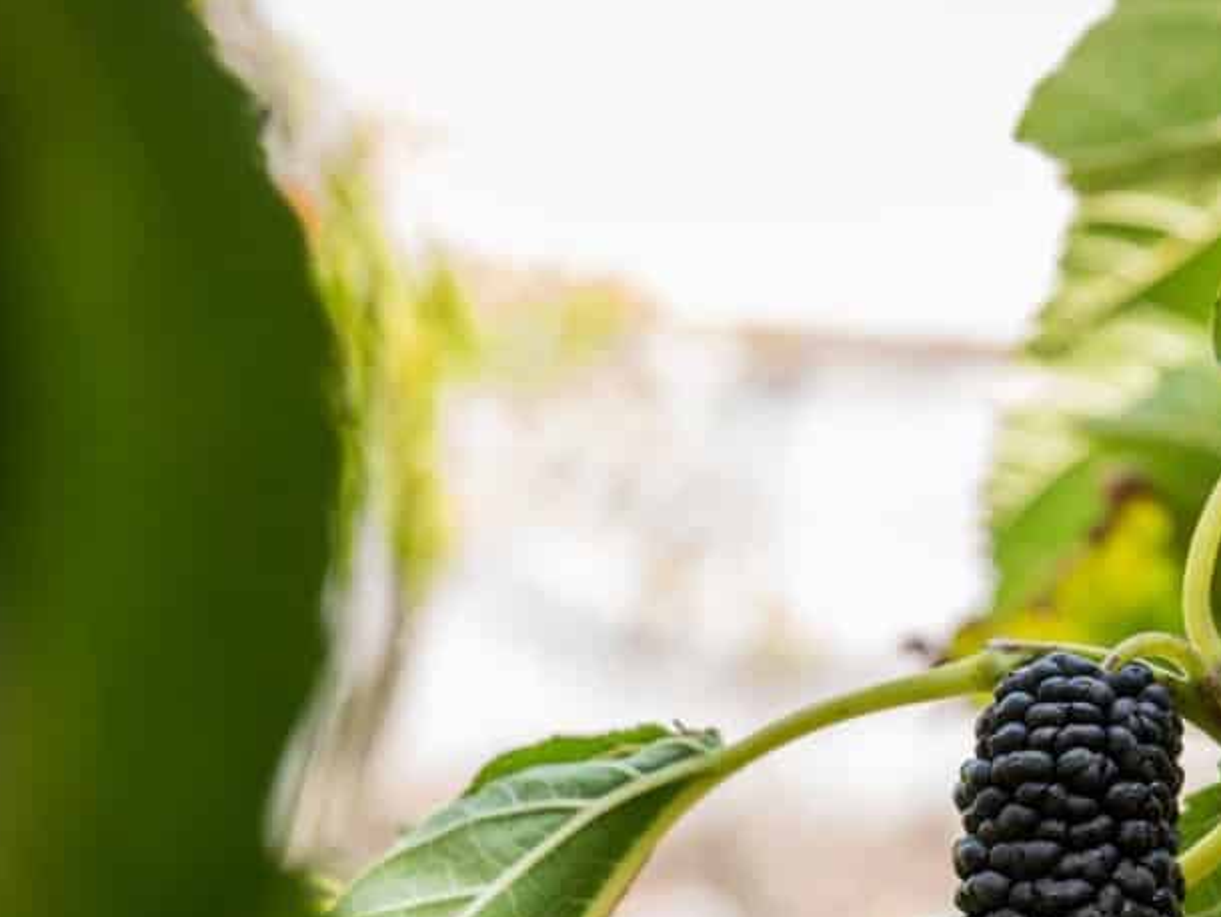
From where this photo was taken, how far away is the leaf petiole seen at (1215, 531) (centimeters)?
19.9
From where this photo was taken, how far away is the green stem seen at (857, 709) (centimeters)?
19.4
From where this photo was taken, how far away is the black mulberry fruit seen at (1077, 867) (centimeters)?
18.9
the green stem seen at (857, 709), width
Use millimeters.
2
